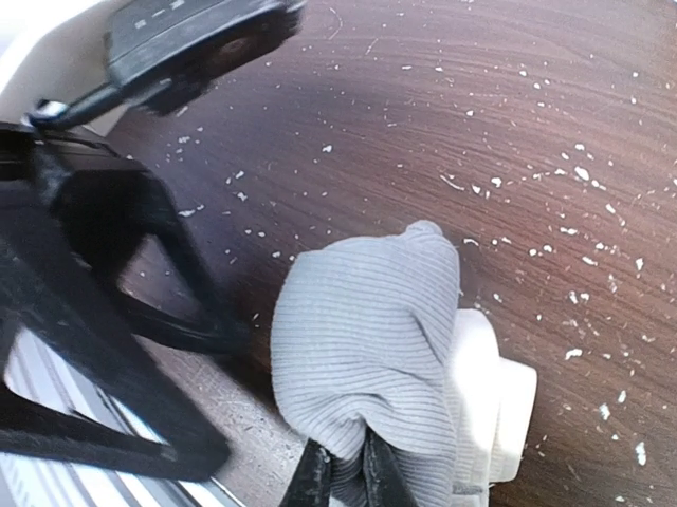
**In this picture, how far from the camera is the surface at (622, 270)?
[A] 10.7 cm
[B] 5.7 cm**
A

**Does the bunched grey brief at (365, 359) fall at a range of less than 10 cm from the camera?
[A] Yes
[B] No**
A

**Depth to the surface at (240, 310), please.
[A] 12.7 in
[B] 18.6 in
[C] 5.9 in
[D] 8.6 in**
C

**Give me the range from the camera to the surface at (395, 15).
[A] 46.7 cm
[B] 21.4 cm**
B

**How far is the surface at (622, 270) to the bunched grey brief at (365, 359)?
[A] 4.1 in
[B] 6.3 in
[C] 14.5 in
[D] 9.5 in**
A

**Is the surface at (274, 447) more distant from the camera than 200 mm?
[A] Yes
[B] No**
B

